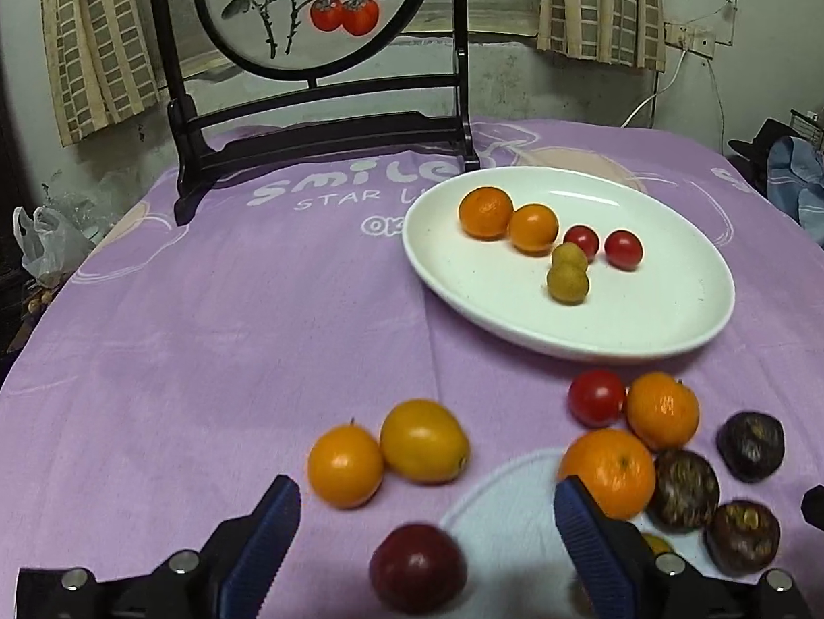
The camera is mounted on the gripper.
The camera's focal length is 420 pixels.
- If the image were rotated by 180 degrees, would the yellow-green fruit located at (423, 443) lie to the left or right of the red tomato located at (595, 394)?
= right
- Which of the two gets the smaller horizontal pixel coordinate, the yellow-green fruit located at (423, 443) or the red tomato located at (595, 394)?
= the yellow-green fruit
